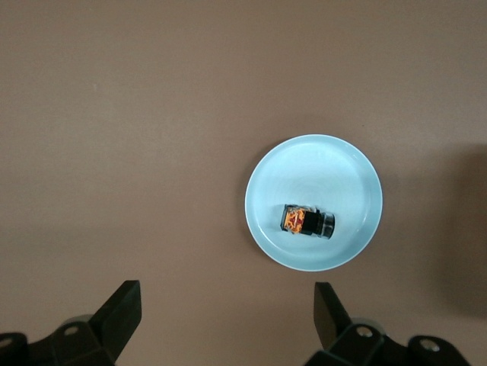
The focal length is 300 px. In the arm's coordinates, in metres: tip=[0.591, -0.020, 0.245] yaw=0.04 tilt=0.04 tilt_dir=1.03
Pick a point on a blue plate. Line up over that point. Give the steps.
Blue plate: pixel (315, 171)
Going straight down, the gripper lands at: (235, 220)
Gap right in the picture ≈ 0.112 m
Gap up in the picture ≈ 0.067 m
Picture right, in the arm's axes = (cos(yaw), sin(yaw)) = (cos(0.04), sin(0.04)) = (0.999, 0.040)
Picture up, in the arm's axes = (-sin(yaw), cos(yaw)) = (-0.040, 0.999)
Move = gap right × picture right + gap up × picture up = 0.112 × (0.999, 0.040) + 0.067 × (-0.040, 0.999) = (0.109, 0.071) m
New position = tip + move = (0.591, -0.020) + (0.109, 0.071) = (0.700, 0.051) m
Distance to move = √(0.109² + 0.071²) = 0.130 m
Lined up before moving (within 0.02 m)? 0.130 ≥ 0.02, so no
